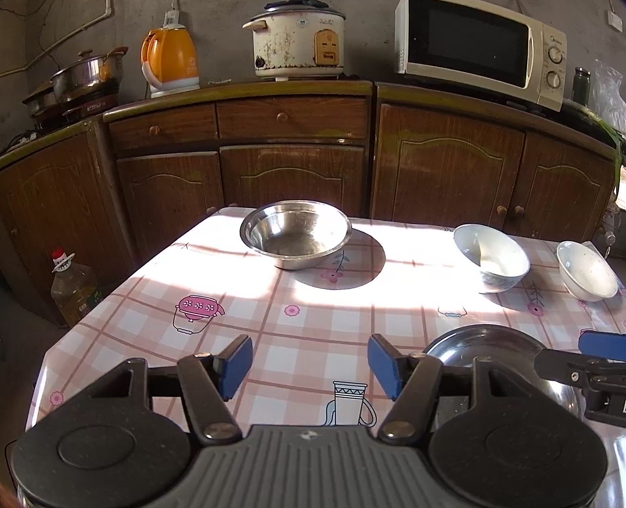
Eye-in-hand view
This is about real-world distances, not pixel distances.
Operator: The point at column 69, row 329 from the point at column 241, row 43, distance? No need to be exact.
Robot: Estimated: 127 centimeters.
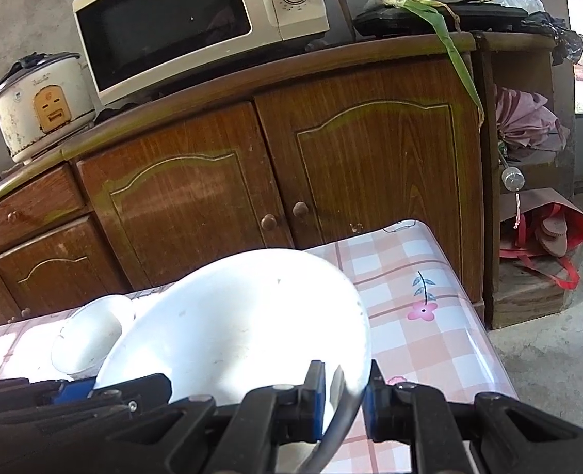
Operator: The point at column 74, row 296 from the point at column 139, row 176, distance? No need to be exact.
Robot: Estimated: 37 centimeters.
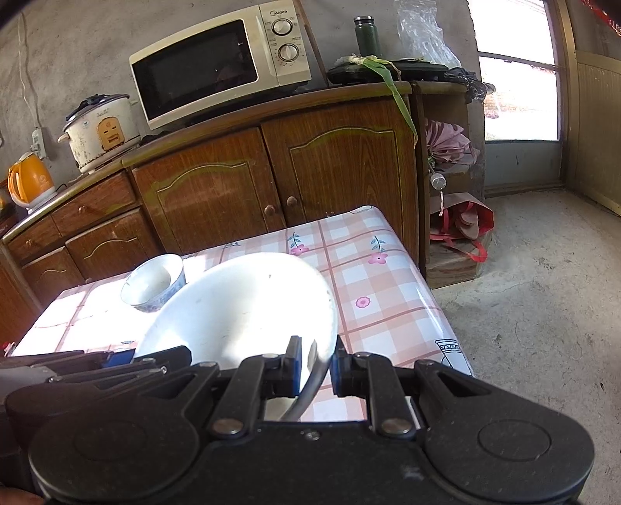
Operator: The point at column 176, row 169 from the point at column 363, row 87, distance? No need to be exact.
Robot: Estimated: 50 centimeters.
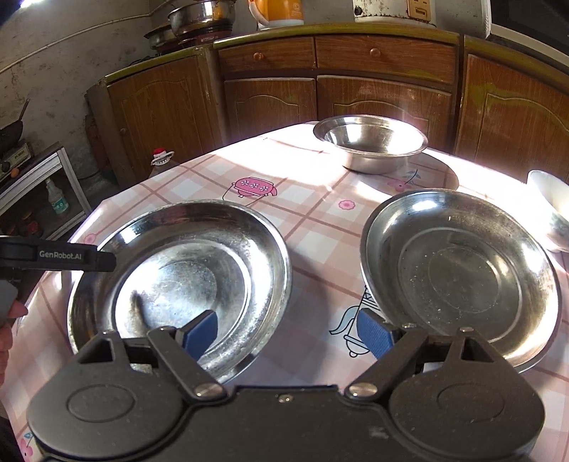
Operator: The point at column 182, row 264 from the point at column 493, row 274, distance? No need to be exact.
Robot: Estimated: 31 centimeters.
